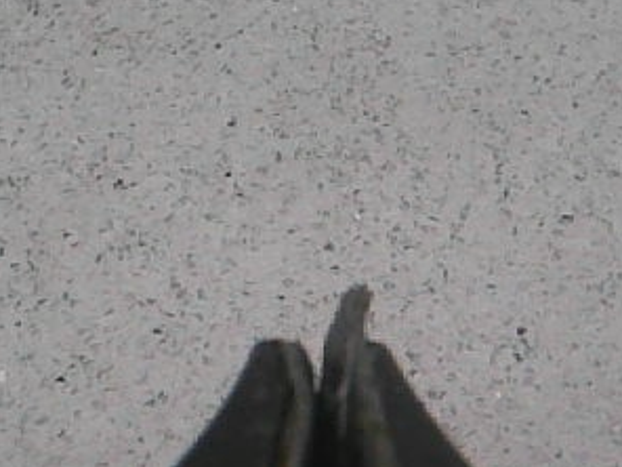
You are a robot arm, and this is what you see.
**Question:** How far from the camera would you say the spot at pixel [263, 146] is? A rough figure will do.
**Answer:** 0.32 m

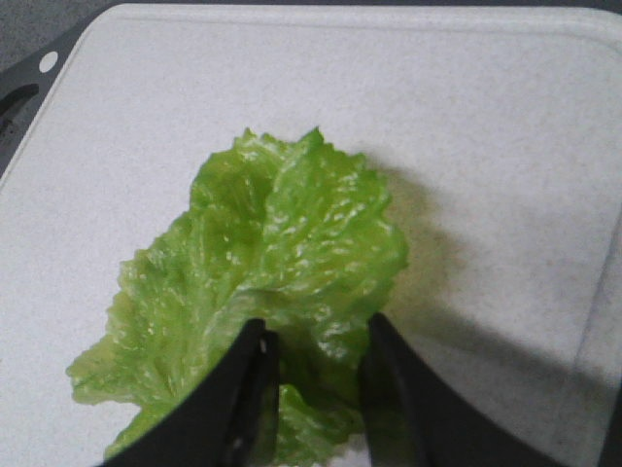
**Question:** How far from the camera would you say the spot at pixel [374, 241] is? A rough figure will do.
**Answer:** 0.12 m

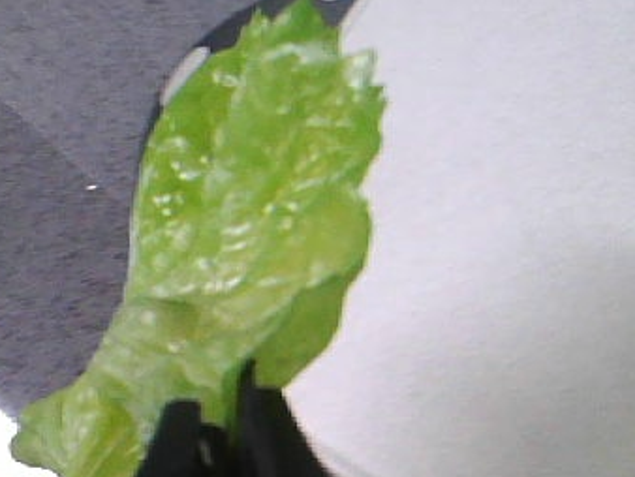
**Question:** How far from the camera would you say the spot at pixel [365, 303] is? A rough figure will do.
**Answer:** 0.34 m

